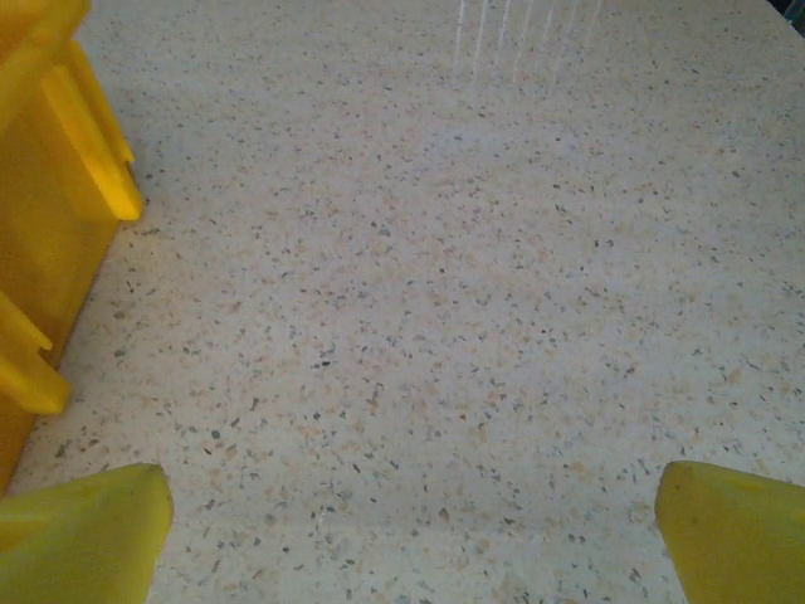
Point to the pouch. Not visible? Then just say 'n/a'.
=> n/a
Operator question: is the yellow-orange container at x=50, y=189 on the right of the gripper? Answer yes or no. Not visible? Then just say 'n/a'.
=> no
